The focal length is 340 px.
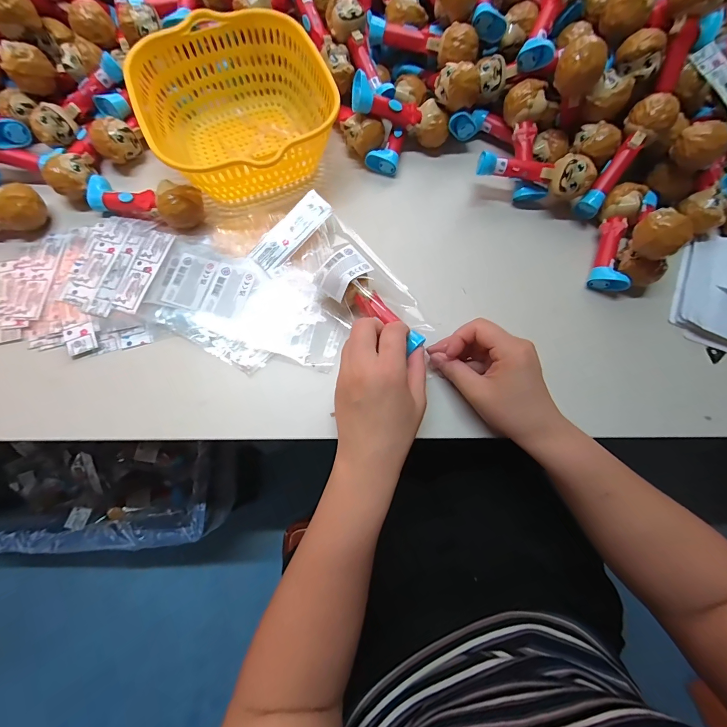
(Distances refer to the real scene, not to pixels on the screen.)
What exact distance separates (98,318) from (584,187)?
533mm

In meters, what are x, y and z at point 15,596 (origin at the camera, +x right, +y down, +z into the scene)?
(-0.958, 0.642, 0.934)

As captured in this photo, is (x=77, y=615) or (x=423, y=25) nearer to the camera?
(x=423, y=25)

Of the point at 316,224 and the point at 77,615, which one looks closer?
the point at 316,224

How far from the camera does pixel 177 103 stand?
1.323ft

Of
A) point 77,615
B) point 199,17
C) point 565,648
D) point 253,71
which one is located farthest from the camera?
point 77,615

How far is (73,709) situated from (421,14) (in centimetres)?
173.7

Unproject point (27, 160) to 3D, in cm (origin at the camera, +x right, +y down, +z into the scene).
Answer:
(-38.0, -23.0, 38.4)

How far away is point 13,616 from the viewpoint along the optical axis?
3.071ft

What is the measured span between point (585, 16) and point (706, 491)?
1.470 m

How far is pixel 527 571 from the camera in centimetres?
39.2

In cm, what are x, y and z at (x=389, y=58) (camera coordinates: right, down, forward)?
(3.3, -39.2, 43.6)

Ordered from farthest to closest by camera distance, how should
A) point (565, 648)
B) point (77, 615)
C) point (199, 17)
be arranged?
point (77, 615) > point (199, 17) > point (565, 648)

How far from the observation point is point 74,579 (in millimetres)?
972

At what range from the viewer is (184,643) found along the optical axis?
0.997 metres

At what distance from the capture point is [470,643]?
32.7 cm

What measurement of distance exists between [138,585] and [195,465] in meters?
0.671

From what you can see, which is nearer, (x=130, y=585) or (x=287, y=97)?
(x=287, y=97)

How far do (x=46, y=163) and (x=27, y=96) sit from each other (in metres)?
0.097

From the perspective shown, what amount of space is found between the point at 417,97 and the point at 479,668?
602mm

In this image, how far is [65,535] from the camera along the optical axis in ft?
1.930

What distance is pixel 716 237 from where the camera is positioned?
0.398 metres

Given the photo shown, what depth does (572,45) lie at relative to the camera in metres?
0.324
